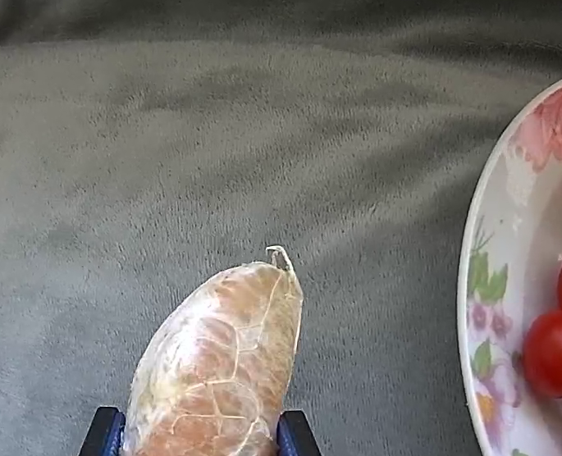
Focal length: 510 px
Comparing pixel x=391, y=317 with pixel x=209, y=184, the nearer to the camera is pixel x=391, y=317.
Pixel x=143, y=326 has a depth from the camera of 18.6 centimeters.
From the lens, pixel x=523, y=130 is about 15.2 centimeters away.
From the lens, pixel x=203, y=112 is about 21.2 centimeters away.
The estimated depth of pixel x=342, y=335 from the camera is 17.1 centimeters.
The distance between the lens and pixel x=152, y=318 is 18.6 centimeters.
